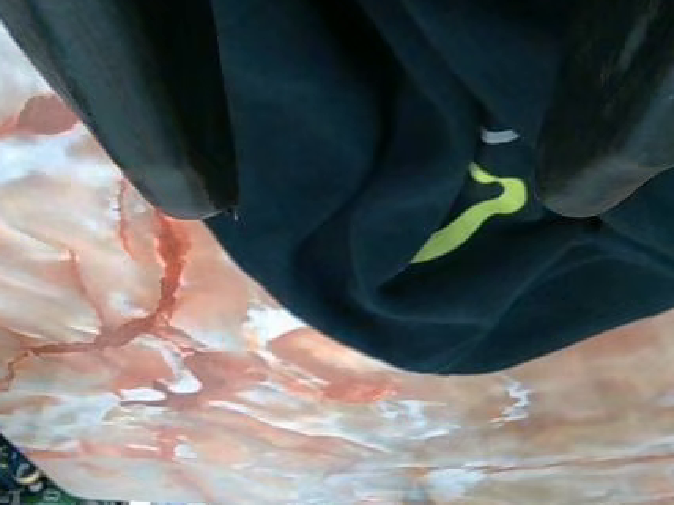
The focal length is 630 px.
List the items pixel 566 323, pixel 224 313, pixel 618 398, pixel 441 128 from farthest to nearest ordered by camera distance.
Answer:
1. pixel 618 398
2. pixel 224 313
3. pixel 566 323
4. pixel 441 128

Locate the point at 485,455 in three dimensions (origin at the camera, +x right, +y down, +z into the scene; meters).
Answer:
(0.119, 0.162, 0.494)

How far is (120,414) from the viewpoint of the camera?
43.1cm

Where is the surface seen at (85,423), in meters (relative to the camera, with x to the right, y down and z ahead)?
(-0.178, 0.122, 0.454)

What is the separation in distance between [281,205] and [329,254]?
0.026 m

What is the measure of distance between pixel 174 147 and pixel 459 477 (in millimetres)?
538

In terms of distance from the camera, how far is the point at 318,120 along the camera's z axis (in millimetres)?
160

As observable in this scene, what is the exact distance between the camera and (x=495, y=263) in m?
0.203

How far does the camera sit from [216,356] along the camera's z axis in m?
0.346

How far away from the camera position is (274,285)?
0.708 ft

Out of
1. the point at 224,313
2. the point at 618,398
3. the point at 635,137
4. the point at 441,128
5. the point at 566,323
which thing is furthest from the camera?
the point at 618,398

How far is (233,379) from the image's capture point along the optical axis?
1.226 feet

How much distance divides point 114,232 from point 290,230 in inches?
3.62

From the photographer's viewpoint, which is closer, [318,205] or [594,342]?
[318,205]

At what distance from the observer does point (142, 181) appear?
0.271 ft

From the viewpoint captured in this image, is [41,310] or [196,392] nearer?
[41,310]

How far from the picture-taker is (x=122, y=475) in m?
0.572

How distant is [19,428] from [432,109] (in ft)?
1.410

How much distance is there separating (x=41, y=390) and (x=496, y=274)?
31.8 centimetres

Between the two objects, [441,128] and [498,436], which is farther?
[498,436]

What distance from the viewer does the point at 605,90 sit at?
7.5 cm

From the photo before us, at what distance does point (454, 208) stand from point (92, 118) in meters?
0.138

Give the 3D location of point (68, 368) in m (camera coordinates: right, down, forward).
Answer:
(-0.154, 0.067, 0.369)
